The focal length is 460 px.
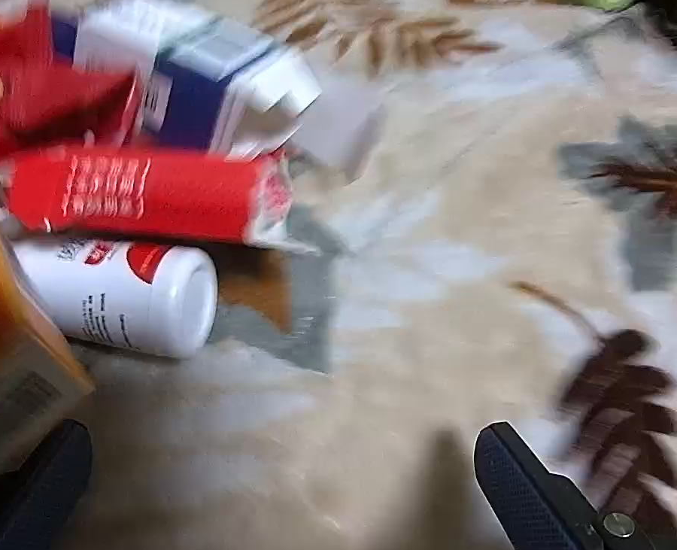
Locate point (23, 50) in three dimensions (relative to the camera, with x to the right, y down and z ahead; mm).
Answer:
(-112, -84, 125)

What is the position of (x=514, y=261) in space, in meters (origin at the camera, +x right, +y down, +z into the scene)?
(0.064, -0.005, 0.160)

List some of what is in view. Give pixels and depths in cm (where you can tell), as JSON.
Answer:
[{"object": "red packet", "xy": [149, 193], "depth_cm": 10.5}, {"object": "orange box", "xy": [14, 363]}, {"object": "blue-and-white carton", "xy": [210, 86], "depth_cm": 13.4}, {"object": "white bottle", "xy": [135, 299], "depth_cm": 10.8}]

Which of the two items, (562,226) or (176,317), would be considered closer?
(176,317)

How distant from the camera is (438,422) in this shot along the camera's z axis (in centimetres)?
12.4

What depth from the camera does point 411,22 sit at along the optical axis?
26.4 cm

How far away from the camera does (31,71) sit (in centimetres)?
12.3

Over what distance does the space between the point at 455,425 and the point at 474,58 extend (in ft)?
0.706

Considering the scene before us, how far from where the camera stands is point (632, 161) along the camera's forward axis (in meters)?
0.211

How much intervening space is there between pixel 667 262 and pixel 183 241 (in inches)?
7.97

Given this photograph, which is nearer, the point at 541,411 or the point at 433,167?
the point at 541,411

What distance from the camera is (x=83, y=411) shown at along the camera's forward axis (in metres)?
0.113

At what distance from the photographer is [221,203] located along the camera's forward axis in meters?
0.107

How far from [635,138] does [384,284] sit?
0.201m

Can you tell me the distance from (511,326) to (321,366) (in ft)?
0.210

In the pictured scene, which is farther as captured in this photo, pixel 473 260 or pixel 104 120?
pixel 473 260

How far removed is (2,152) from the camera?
0.117m

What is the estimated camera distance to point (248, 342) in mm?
133
